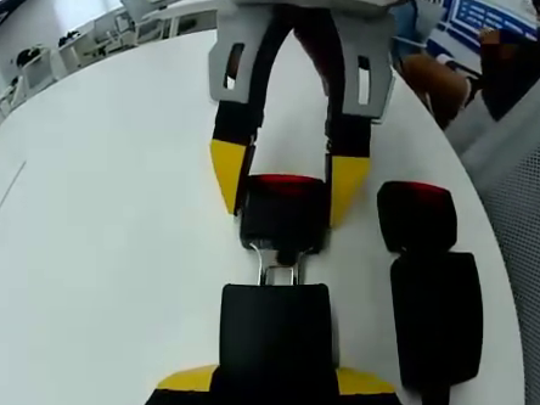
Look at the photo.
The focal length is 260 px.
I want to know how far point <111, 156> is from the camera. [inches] 9.1
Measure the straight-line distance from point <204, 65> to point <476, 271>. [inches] 16.3
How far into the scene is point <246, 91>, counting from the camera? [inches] 5.4
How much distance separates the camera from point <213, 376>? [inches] 3.3
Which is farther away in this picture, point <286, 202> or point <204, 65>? point <204, 65>
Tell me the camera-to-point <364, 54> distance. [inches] 4.6
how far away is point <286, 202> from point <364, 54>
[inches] 3.9
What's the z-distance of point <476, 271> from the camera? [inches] 4.5
